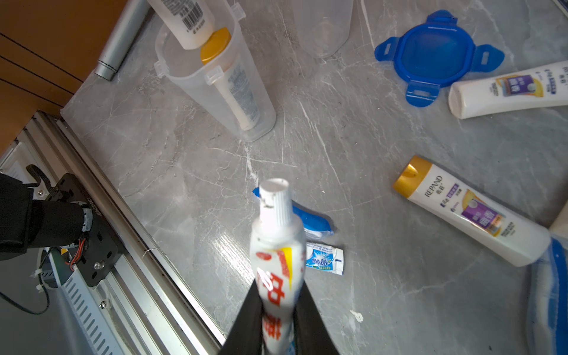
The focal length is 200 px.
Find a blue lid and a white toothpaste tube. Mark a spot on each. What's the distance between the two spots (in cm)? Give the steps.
Blue lid: pixel (435, 53), depth ≈ 24.8 cm
White toothpaste tube: pixel (495, 90), depth ≈ 20.2 cm
Difference across the image ≈ 6.6 cm
Depth difference = 24.8 - 20.2 = 4.6 cm
Distance = √(difference across the image² + depth difference²) = √(6.6² + 4.6²) = 8.0 cm
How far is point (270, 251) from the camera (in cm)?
7.1
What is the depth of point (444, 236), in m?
0.206
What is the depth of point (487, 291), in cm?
18.9
